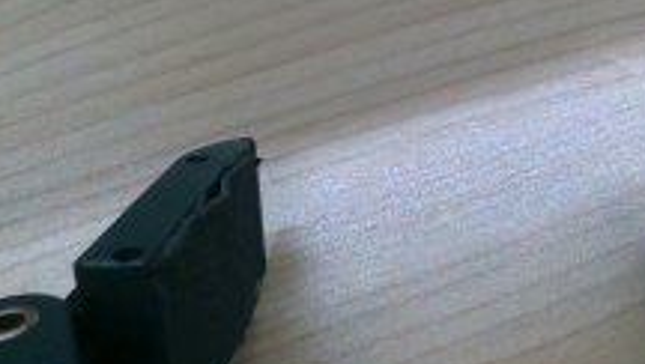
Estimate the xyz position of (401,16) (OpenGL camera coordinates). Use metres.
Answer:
(0.016, 0.033, -0.128)

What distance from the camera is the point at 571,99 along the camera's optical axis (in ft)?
0.377

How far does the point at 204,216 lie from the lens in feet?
0.244

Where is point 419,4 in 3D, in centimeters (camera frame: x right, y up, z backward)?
(2.0, 3.6, -12.9)

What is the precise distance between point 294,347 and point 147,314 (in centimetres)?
4.1

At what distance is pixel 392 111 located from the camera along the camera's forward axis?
4.67 inches

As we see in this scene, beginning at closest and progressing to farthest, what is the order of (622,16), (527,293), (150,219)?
(150,219)
(527,293)
(622,16)

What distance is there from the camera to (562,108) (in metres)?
0.114

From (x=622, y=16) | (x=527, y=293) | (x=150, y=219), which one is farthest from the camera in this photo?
(x=622, y=16)

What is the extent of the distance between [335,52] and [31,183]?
5.9cm

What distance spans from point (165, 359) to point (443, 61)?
0.259ft

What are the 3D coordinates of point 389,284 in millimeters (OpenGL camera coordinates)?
(11, -16, -104)

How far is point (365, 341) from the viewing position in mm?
101

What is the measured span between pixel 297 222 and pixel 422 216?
0.069 feet

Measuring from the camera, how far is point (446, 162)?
0.112 m

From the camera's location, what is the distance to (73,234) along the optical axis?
4.55 inches

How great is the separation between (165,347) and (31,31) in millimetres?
95

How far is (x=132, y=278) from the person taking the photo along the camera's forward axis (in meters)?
0.064

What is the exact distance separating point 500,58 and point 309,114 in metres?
0.038

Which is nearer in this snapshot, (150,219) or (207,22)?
(150,219)

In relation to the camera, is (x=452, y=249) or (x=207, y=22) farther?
(x=207, y=22)

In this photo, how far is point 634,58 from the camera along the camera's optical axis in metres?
0.117

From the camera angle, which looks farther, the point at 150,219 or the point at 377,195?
the point at 377,195
